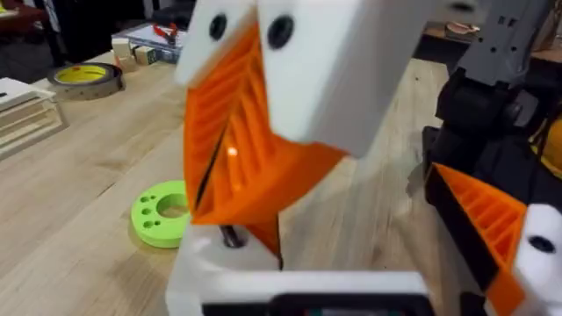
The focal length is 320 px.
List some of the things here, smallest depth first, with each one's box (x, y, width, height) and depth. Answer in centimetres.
- green plastic ring: [131, 181, 58, 67]; 32.5 cm
- small wooden block: [0, 96, 68, 64]; 45.3 cm
- tape roll: [47, 62, 77, 38]; 58.4 cm
- small wooden block: [112, 38, 21, 20]; 62.5 cm
- small wooden block: [116, 55, 22, 18]; 64.9 cm
- small wooden block: [133, 46, 25, 19]; 68.1 cm
- red pliers: [153, 23, 25, 23]; 71.4 cm

